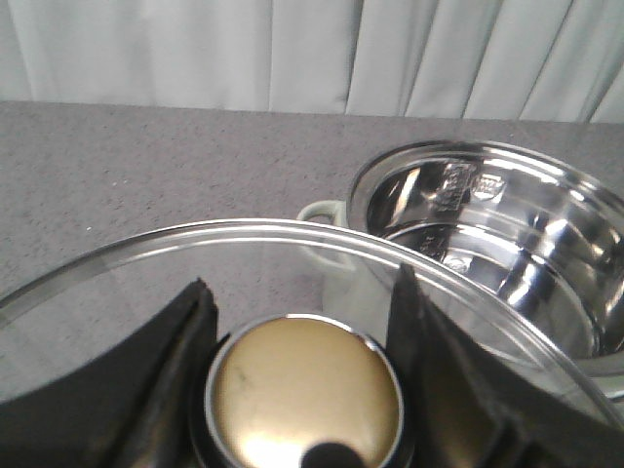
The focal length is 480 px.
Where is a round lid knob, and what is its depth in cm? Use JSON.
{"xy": [299, 385], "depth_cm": 9.5}
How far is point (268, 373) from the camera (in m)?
0.097
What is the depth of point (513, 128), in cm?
74.5
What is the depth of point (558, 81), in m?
0.731
